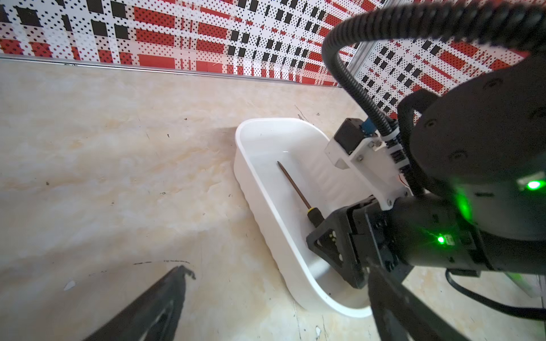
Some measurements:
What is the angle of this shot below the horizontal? 42°.
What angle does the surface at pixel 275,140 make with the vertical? 9°.
